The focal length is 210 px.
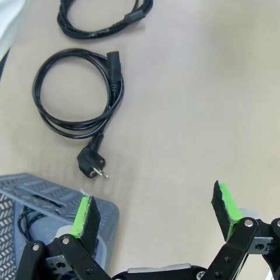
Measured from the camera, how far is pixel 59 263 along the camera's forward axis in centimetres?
9.0

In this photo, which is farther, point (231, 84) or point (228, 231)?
point (231, 84)

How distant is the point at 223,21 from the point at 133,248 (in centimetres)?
42.0

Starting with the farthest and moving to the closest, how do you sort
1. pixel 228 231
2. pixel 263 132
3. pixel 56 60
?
pixel 56 60, pixel 263 132, pixel 228 231

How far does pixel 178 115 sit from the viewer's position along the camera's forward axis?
317 millimetres

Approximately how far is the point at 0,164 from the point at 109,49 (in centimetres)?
29.9

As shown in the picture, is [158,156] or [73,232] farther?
[158,156]

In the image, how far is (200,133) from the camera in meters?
0.314

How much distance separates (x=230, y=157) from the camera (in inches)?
12.15

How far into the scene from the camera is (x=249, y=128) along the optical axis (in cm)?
30.5

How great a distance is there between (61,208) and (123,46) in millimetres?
261

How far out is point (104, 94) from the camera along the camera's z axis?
0.329m

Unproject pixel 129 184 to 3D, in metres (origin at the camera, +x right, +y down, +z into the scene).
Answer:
(-0.016, 0.068, 0.325)

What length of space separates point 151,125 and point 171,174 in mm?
81

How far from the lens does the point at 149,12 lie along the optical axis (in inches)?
12.67

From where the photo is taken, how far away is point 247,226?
0.087m

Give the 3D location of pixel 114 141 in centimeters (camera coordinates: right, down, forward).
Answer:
(-4.0, 0.2, 32.7)
